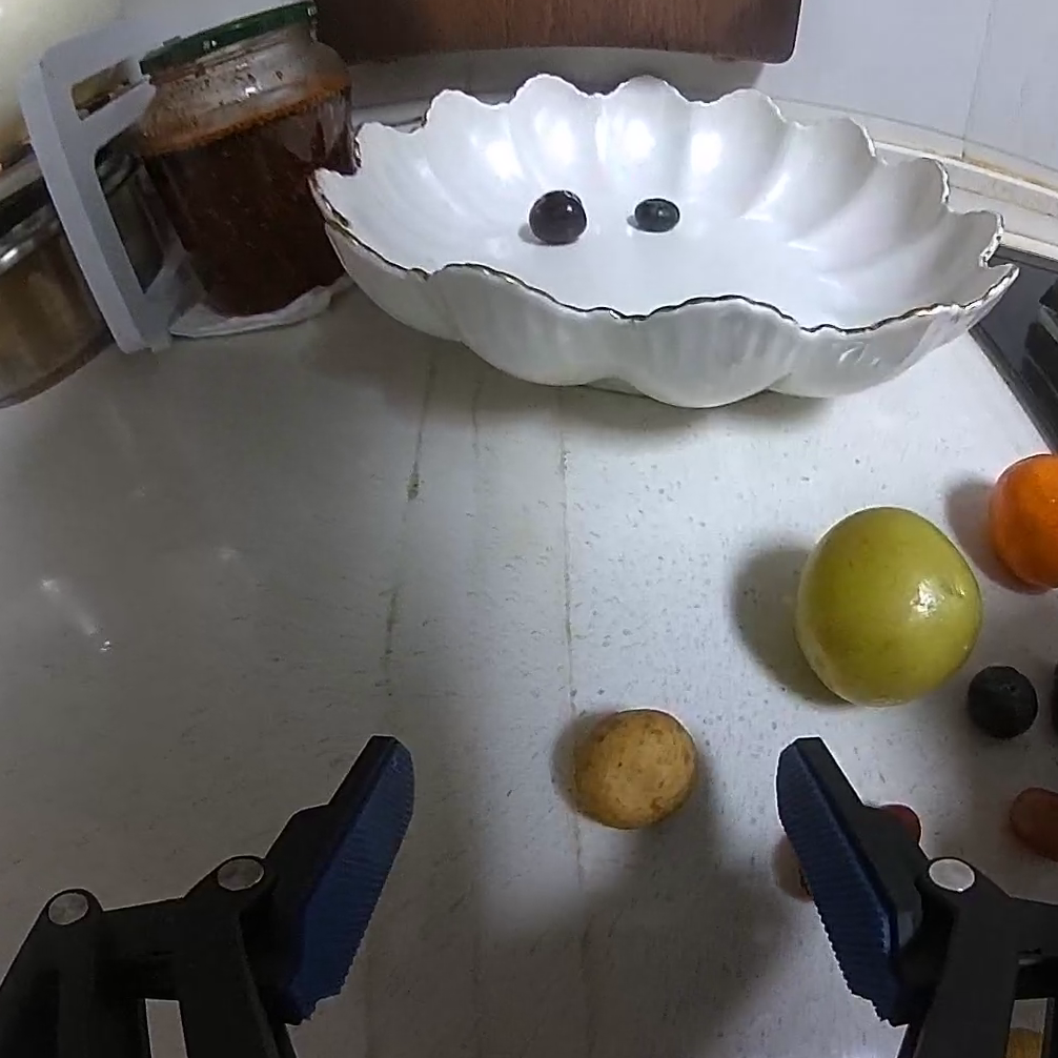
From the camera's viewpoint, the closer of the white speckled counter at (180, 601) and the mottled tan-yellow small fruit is the mottled tan-yellow small fruit.
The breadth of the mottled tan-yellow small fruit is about 3 cm.
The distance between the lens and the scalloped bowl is 16 cm.
